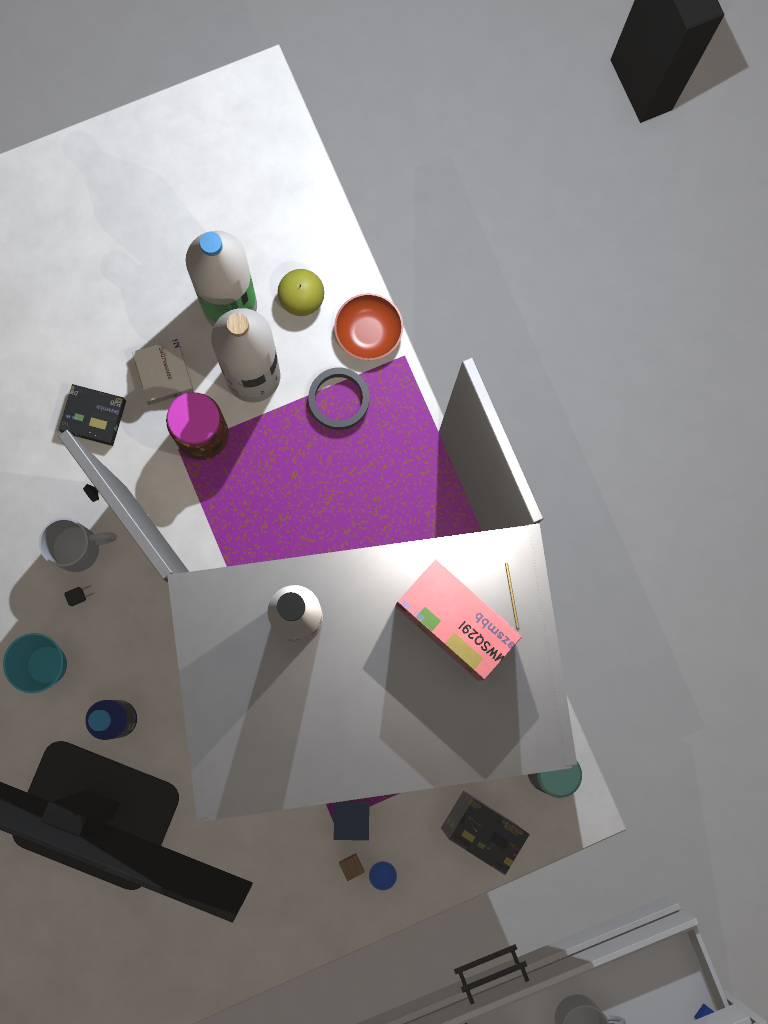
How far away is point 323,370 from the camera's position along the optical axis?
2222 mm

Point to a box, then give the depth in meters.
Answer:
(458,621), 1.621 meters

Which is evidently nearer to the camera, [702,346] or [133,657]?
[133,657]

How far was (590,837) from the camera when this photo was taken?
7.000 feet

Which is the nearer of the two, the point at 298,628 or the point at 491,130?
the point at 298,628

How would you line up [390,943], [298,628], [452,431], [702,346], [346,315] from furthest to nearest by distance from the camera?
[702,346], [390,943], [346,315], [452,431], [298,628]

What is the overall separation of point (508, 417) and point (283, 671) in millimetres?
1578

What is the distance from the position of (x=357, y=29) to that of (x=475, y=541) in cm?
196.0

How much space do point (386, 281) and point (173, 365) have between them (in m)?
1.101

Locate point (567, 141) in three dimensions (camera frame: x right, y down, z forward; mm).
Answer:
(431, -870, 3250)

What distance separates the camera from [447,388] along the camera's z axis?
3.163m

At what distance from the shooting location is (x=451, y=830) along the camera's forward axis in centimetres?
198.5

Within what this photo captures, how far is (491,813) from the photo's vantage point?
6.427ft

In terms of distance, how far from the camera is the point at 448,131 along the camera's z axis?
3.246 m

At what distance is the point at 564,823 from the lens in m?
2.135

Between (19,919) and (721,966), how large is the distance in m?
1.617

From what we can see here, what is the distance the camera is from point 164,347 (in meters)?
2.193

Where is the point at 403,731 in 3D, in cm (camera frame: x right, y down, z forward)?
(2.4, 26.7, 168.4)
